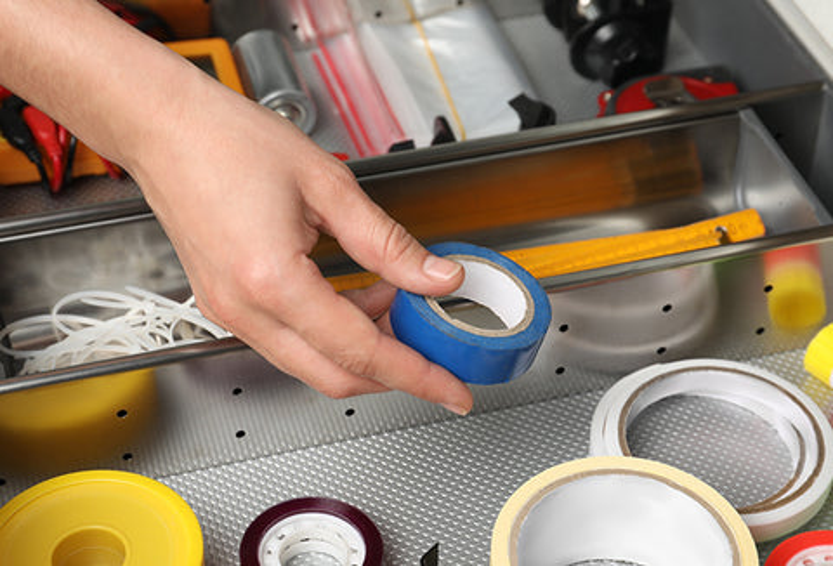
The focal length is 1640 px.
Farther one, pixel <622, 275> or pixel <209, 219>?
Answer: Pixel <622, 275>.
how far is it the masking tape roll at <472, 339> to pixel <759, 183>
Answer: About 27.7 centimetres.
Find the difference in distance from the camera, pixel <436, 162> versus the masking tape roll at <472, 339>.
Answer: About 18.3 centimetres.
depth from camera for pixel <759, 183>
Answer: About 85.0 centimetres.
